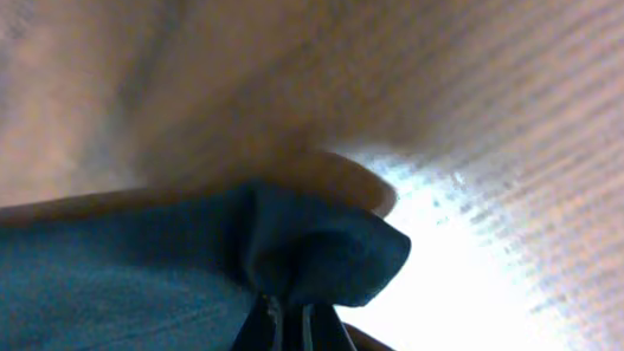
Report the depth value at the leg cuff located at 322,253. Reply in plain English. Answer: Estimated at 8.9 cm.
In this picture, how far from the camera is pixel 63,273? Reply in plain English. Answer: Approximately 9.2 cm.
3 cm: is pixel 584,140 farther than that from the camera? Answer: yes
farther from camera: pixel 365,102 or pixel 360,314? Reply in plain English. Answer: Pixel 360,314 is deeper.
What is the direct line distance between the leg cuff located at 322,253 and pixel 365,102? Reply in plain English. Answer: approx 3.6 cm
How far from the camera would you say pixel 557,238 is? Reply in plain English. Answer: It's about 8.8 cm away.
How far from the camera would you say pixel 162,254 is? Reply in plain English. Answer: Estimated at 9.0 cm.
distance from camera to pixel 249,153? Reply in plain English. Answer: Around 8.1 cm.
